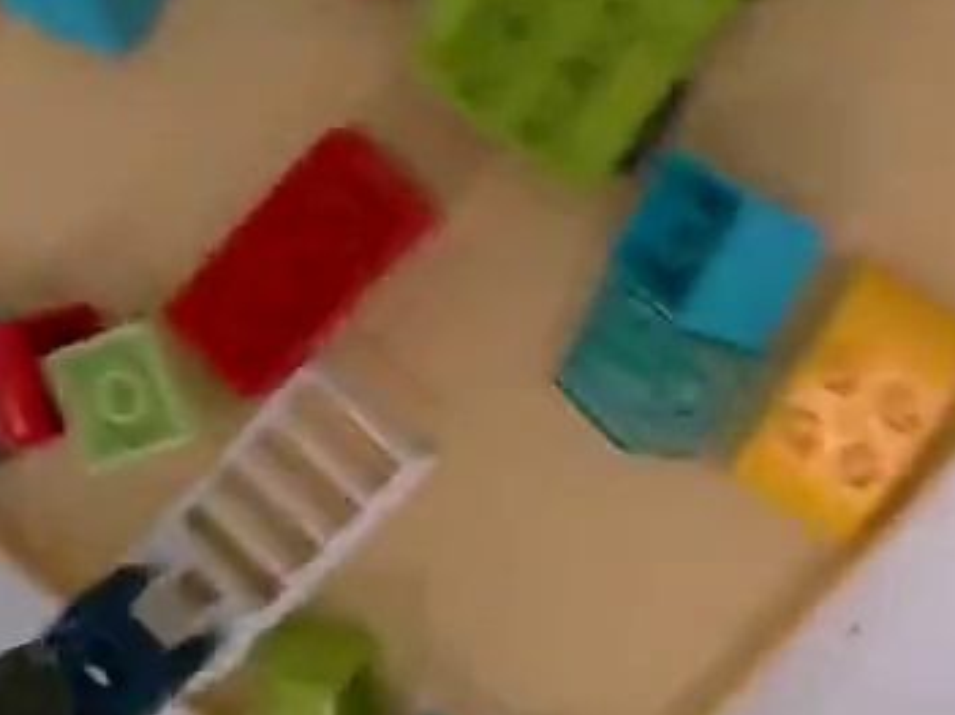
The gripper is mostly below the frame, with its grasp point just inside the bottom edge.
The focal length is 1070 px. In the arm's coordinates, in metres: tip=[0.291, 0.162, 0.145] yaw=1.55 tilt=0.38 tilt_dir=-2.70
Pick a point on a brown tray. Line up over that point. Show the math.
Brown tray: pixel (534, 574)
Going straight down, the gripper lands at: (707, 378)
Gap right in the image ≈ -0.047 m
Gap up in the image ≈ -0.058 m
Image right, in the arm's axes = (cos(yaw), sin(yaw)) = (cos(1.55), sin(1.55)) = (0.021, 1.000)
Image up, in the arm's axes = (-sin(yaw), cos(yaw)) = (-1.000, 0.021)
Move = gap right × image right + gap up × image up = -0.047 × (0.021, 1.000) + (-0.058) × (-1.000, 0.021) = (0.057, -0.048) m
Target = tip + move = (0.291, 0.162) + (0.057, -0.048) = (0.348, 0.114) m
Distance to move = √(0.057² + (-0.048)²) = 0.075 m
Lined up to begin with (within 0.02 m)? 0.075 ≥ 0.02, so no
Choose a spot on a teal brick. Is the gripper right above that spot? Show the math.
Teal brick: pixel (695, 286)
Going straight down, the gripper lands at: (707, 378)
Gap right in the image ≈ -0.001 m
Gap up in the image ≈ 0.024 m
Image right, in the arm's axes = (cos(yaw), sin(yaw)) = (cos(1.55), sin(1.55)) = (0.021, 1.000)
Image up, in the arm's axes = (-sin(yaw), cos(yaw)) = (-1.000, 0.021)
Move = gap right × image right + gap up × image up = -0.001 × (0.021, 1.000) + 0.024 × (-1.000, 0.021) = (-0.024, 0.000) m
Target = tip + move = (0.291, 0.162) + (-0.024, 0.000) = (0.267, 0.162) m
Distance to move = √((-0.024)² + 0.000²) = 0.024 m
Lined up (within 0.02 m)? 0.024 ≥ 0.02, so no
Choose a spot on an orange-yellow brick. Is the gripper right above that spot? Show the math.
Orange-yellow brick: pixel (855, 403)
Going straight down, the gripper lands at: (707, 378)
Gap right in the image ≈ 0.034 m
Gap up in the image ≈ -0.003 m
Image right, in the arm's axes = (cos(yaw), sin(yaw)) = (cos(1.55), sin(1.55)) = (0.021, 1.000)
Image up, in the arm's axes = (-sin(yaw), cos(yaw)) = (-1.000, 0.021)
Move = gap right × image right + gap up × image up = 0.034 × (0.021, 1.000) + (-0.003) × (-1.000, 0.021) = (0.004, 0.034) m
Target = tip + move = (0.291, 0.162) + (0.004, 0.034) = (0.295, 0.196) m
Distance to move = √(0.004² + 0.034²) = 0.034 m
Lined up (within 0.02 m)? 0.034 ≥ 0.02, so no
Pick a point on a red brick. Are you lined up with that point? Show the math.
Red brick: pixel (297, 259)
Going straight down, the gripper lands at: (707, 378)
Gap right in the image ≈ -0.099 m
Gap up in the image ≈ 0.028 m
Image right, in the arm's axes = (cos(yaw), sin(yaw)) = (cos(1.55), sin(1.55)) = (0.021, 1.000)
Image up, in the arm's axes = (-sin(yaw), cos(yaw)) = (-1.000, 0.021)
Move = gap right × image right + gap up × image up = -0.099 × (0.021, 1.000) + 0.028 × (-1.000, 0.021) = (-0.030, -0.098) m
Target = tip + move = (0.291, 0.162) + (-0.030, -0.098) = (0.261, 0.064) m
Distance to move = √((-0.030)² + (-0.098)²) = 0.102 m
Lined up (within 0.02 m)? 0.102 ≥ 0.02, so no
